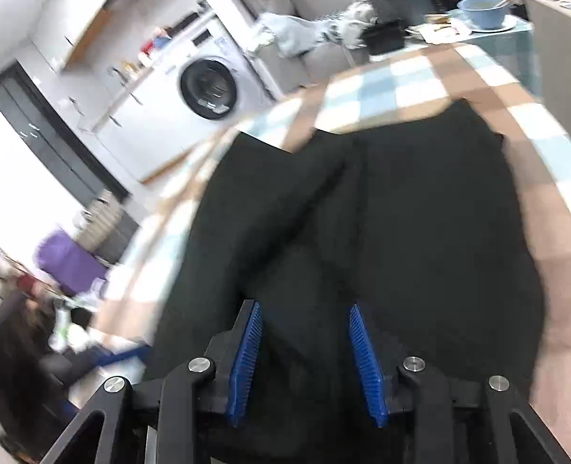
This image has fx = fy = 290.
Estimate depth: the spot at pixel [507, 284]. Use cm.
13.1 cm
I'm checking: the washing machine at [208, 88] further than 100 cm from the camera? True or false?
True
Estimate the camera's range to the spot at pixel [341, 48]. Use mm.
1344 mm
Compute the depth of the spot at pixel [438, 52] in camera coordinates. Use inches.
15.9 in
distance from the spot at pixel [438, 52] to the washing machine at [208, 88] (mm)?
1974 mm
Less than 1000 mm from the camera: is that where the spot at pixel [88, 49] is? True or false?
False
